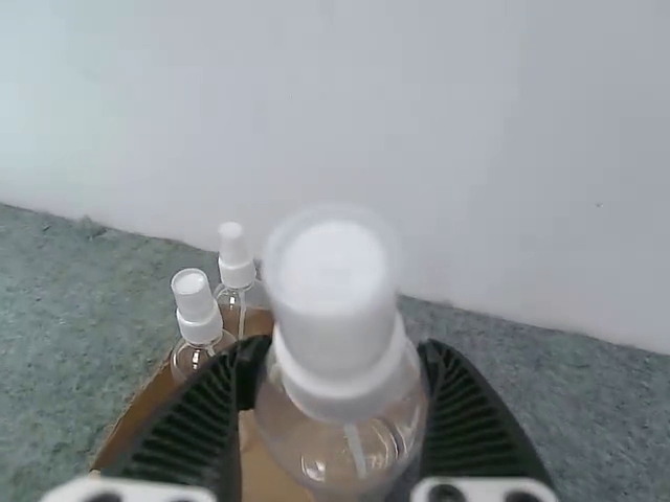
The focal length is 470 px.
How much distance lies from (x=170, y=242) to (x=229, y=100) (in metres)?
0.189

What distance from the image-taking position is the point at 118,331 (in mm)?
415

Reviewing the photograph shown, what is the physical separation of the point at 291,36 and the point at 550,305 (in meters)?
0.328

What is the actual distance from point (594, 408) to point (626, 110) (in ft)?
0.735

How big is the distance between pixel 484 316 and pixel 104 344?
34.0 cm

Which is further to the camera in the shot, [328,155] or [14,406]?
[328,155]

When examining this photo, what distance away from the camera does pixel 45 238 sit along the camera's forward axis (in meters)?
0.528

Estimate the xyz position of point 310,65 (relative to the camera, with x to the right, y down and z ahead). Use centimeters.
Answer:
(-2.8, -15.4, 39.0)

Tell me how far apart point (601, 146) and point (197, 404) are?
0.361 metres

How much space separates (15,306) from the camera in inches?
17.05

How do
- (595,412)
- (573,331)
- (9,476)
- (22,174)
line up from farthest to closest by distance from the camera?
(22,174) > (573,331) > (595,412) > (9,476)

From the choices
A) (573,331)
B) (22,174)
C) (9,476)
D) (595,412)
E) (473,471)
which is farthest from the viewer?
(22,174)

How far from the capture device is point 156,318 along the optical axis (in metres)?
0.431

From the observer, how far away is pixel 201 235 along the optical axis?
0.523m

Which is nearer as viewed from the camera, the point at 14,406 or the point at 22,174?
the point at 14,406

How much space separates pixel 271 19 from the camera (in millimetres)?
379

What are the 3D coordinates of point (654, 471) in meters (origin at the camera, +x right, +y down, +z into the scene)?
(0.213, 0.151, 0.323)

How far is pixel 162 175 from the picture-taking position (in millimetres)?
496

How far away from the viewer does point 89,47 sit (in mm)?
438

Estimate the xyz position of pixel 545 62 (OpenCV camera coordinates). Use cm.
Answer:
(14.3, -13.5, 33.7)

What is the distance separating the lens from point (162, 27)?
1.339 ft

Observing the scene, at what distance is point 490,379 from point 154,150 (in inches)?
15.23

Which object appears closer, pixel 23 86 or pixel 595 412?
pixel 595 412
